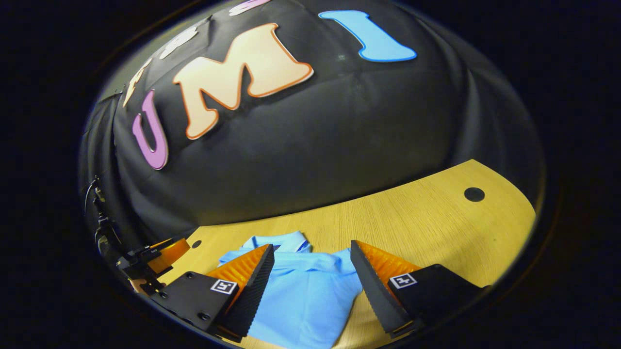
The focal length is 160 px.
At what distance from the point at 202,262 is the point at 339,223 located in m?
0.43

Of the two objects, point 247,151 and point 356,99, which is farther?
point 247,151

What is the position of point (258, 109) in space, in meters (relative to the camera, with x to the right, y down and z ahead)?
(-0.118, -0.178, 0.304)

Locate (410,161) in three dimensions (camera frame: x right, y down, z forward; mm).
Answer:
(256, -50, 339)

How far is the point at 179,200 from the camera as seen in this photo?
41.9cm

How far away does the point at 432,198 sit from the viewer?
265mm

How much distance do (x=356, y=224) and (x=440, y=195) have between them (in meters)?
0.21

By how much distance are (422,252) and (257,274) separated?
0.775 ft

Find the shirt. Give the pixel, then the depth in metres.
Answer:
[301,295], 0.178 metres

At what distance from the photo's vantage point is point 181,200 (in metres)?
0.42

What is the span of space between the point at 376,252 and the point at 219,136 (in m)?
0.41

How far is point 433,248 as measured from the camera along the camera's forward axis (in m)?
0.16

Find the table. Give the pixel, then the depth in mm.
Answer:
(427, 218), 226 mm

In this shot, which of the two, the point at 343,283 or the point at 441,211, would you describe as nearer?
the point at 343,283

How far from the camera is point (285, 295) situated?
0.18 m

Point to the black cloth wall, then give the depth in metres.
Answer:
(310, 155), 0.351 metres

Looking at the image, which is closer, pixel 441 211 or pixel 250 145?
pixel 441 211

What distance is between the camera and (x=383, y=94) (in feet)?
0.89

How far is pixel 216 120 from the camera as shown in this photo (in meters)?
0.31

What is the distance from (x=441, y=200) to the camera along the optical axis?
0.24 m
